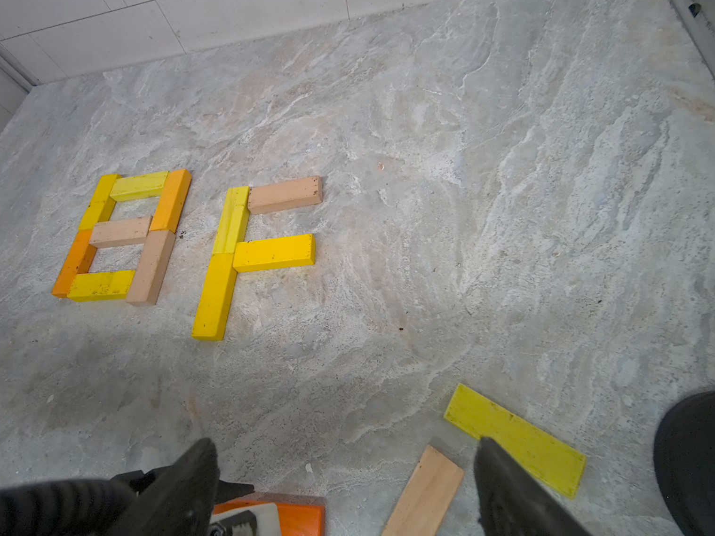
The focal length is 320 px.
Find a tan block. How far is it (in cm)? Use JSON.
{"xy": [293, 193], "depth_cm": 37.3}
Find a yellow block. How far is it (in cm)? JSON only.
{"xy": [550, 460], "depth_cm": 21.8}
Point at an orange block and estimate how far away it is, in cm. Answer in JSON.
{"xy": [79, 258], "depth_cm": 41.0}
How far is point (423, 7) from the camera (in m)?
0.490
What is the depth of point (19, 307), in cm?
41.4
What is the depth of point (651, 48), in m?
0.366
